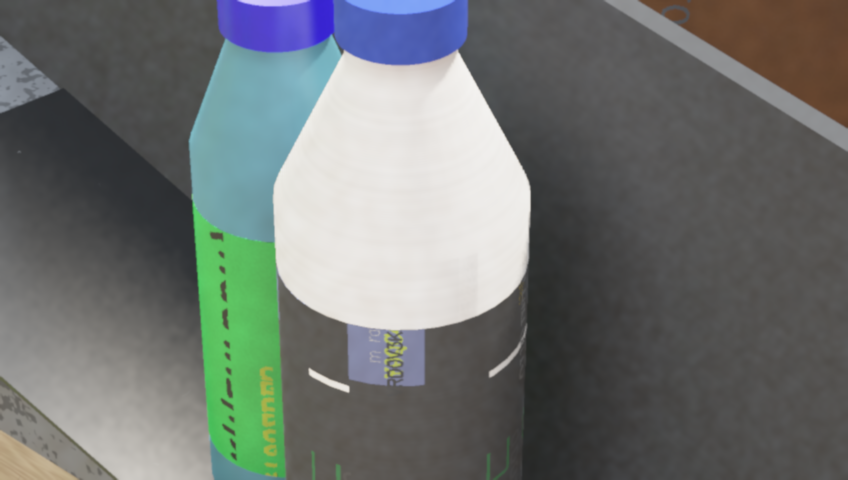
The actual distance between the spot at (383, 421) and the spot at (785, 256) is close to 4.1 in.
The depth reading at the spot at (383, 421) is 21.5 in.
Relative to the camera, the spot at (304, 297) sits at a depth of 21.1 in.
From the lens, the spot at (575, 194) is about 22.7 in away.
